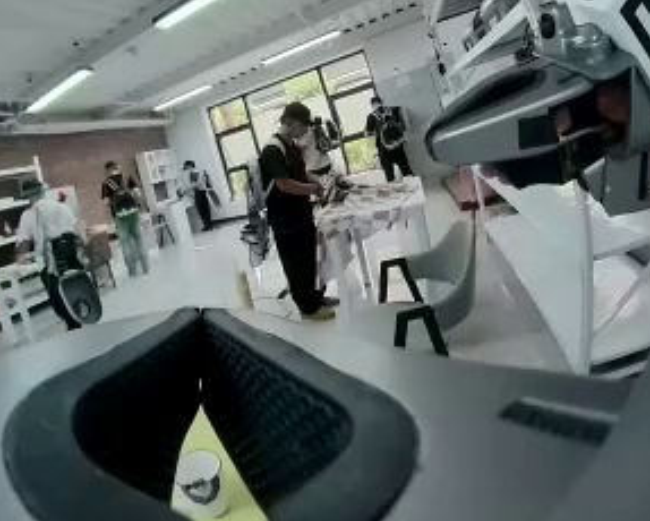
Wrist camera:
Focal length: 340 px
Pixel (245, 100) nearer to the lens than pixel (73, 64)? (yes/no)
no
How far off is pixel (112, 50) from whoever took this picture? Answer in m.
approximately 2.5 meters
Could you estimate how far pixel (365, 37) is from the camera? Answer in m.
approximately 4.8 meters
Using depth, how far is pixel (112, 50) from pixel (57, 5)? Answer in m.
approximately 0.9 meters
